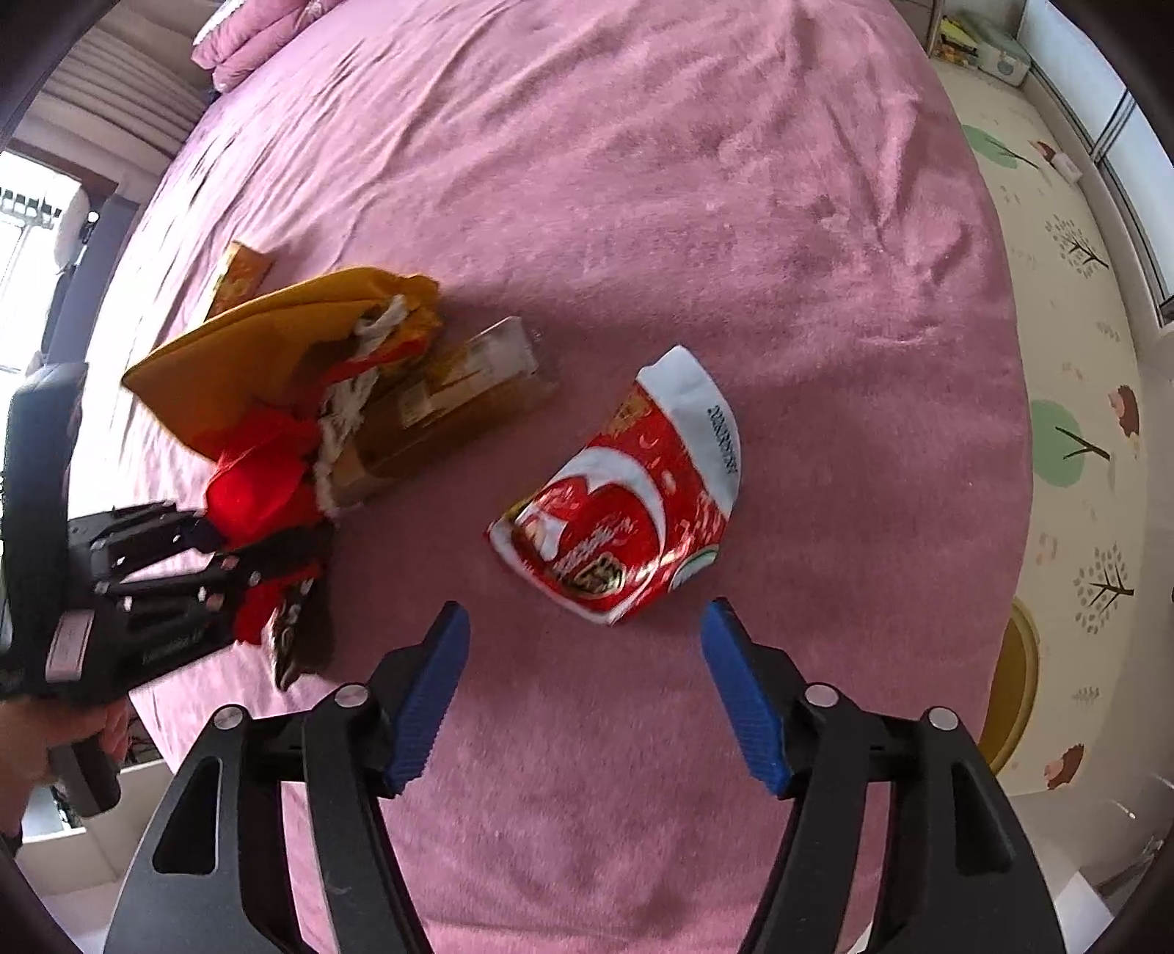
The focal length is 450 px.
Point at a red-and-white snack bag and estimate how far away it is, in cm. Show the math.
Pixel: (633, 514)
Edge pixels: (551, 596), (730, 410)
Size in the image = √((730 − 551)² + (596 − 410)²) = 258 px
True size ≈ 8.3 cm
Depth = focal length × true size / size in the image = 450 × 8.3 / 258 = 14.5 cm
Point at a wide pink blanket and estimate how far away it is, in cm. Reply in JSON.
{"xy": [756, 187], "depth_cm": 15.6}
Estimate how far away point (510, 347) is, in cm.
15.4
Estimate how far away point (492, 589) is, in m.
0.175
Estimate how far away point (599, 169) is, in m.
0.177
